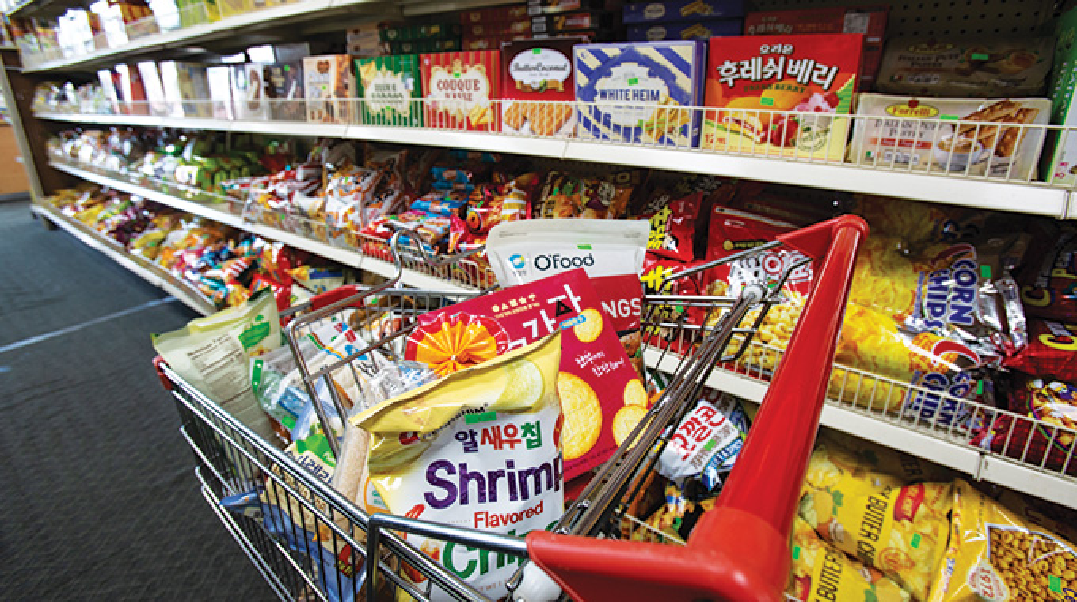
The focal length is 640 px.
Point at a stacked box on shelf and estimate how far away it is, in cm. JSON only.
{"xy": [830, 26], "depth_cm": 82.1}
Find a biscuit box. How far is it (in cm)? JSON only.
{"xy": [580, 354], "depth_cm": 64.1}
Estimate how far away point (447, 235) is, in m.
1.218
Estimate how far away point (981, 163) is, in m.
0.702
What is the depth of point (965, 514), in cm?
77.5
